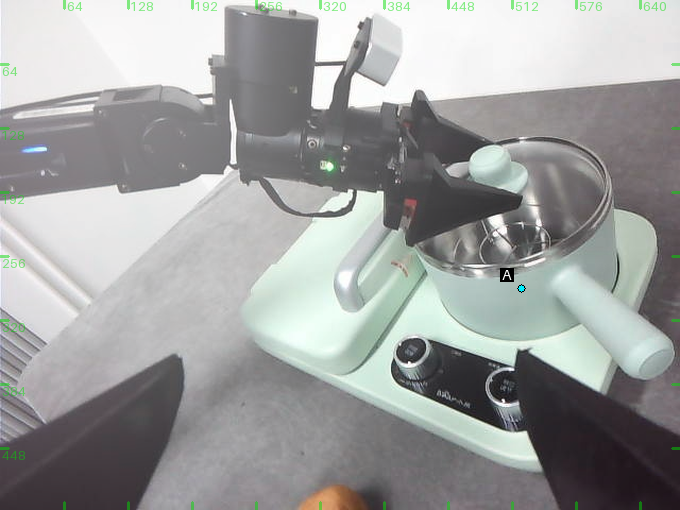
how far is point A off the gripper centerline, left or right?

right: 12.2 cm

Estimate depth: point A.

34.2 cm

